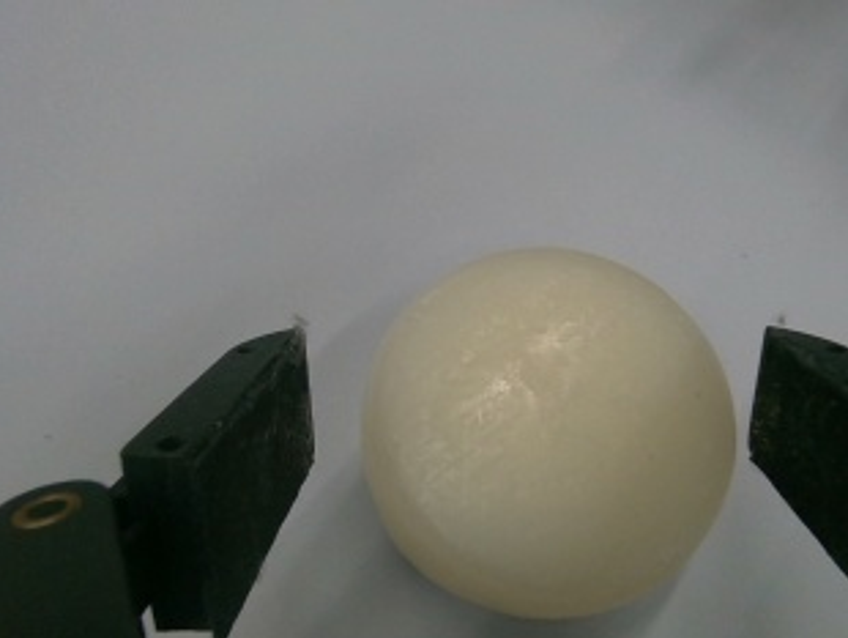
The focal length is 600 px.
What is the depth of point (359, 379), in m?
0.137
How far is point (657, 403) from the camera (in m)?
0.100
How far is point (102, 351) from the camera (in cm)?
13.9
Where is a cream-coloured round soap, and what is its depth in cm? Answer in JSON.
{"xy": [548, 425], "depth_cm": 9.8}
